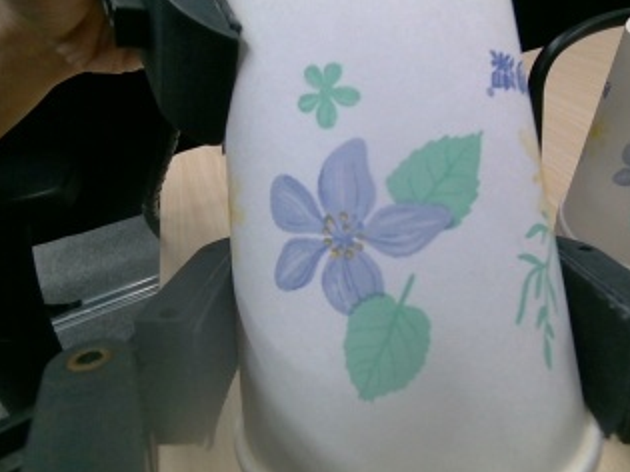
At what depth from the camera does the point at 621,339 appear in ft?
0.19

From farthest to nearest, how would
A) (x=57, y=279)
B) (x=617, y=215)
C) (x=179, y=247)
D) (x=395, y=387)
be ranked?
(x=57, y=279)
(x=179, y=247)
(x=617, y=215)
(x=395, y=387)

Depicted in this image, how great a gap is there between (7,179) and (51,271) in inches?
52.10

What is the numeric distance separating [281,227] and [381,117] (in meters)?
0.02

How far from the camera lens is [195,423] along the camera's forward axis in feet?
0.22

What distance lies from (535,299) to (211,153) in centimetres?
42.1

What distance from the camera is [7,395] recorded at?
436 millimetres

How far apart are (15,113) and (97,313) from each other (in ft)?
3.88

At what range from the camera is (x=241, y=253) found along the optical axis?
0.07 meters

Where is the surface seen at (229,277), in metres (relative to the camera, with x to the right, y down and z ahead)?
(-0.014, 0.007, 0.076)

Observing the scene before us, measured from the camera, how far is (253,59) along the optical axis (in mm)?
64

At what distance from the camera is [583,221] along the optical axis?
167 mm

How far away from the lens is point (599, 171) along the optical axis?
153 mm

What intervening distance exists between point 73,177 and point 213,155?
125 mm

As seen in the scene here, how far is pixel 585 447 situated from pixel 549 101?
41.1 cm

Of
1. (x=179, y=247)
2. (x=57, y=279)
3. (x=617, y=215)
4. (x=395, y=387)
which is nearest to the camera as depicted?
(x=395, y=387)

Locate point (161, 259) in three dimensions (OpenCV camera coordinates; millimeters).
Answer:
(-109, 16, 321)

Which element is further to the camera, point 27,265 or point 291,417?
point 27,265

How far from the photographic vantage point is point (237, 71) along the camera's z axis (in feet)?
0.23

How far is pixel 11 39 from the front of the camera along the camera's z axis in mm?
208

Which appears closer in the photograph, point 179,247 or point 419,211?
point 419,211

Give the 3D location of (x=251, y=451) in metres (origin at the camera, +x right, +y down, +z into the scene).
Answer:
(-0.010, 0.033, 0.068)
